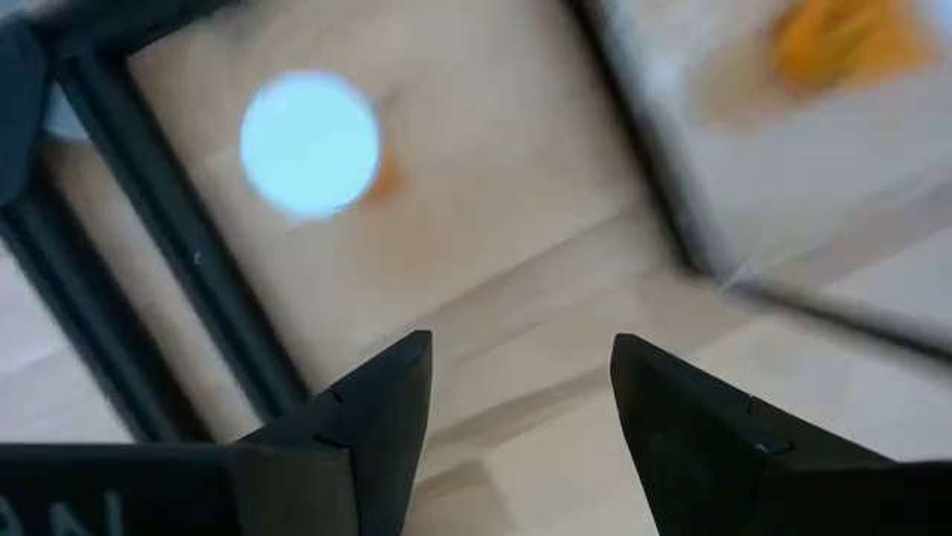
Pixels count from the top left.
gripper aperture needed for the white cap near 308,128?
About 4 centimeters

